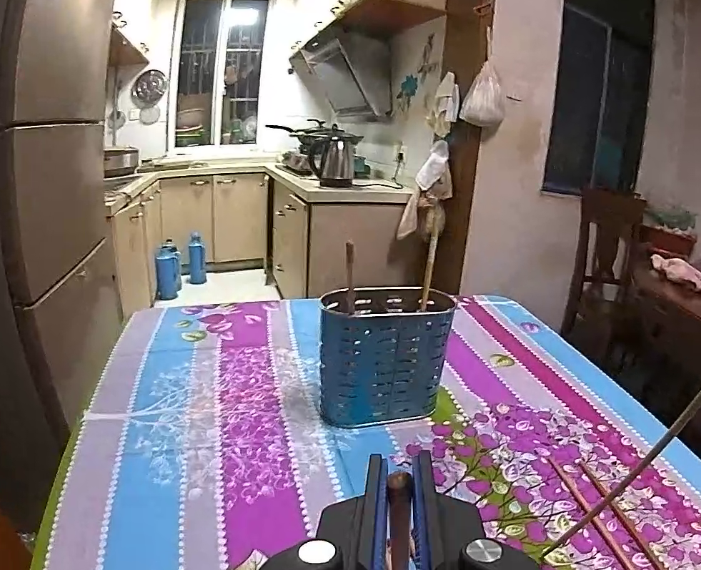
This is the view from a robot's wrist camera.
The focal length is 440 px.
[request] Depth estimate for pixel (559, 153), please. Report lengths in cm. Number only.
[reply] 180.8
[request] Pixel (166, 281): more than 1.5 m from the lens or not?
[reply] yes
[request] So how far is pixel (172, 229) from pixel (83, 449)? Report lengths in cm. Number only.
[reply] 287.5
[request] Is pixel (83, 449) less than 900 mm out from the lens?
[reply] yes
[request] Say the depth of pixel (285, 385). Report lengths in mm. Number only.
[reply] 564
